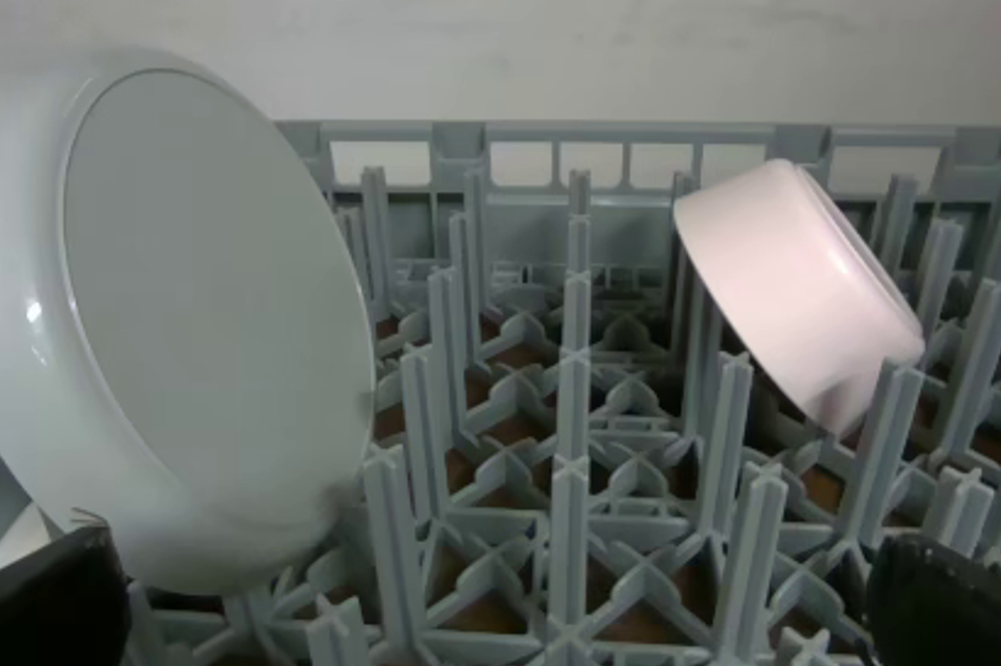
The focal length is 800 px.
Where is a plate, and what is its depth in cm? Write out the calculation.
Position in the image: (164, 320)
Opposite edges: (66, 63), (248, 583)
Span in the image = √((248 − 66)² + (583 − 63)²) = 551 px
True span ≈ 15.6 cm
Depth = focal length × true span ÷ span in the image = 800 × 15.6 ÷ 551 = 22.6 cm
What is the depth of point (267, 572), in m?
0.238
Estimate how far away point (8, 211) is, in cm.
18.9
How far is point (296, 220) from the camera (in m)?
0.306
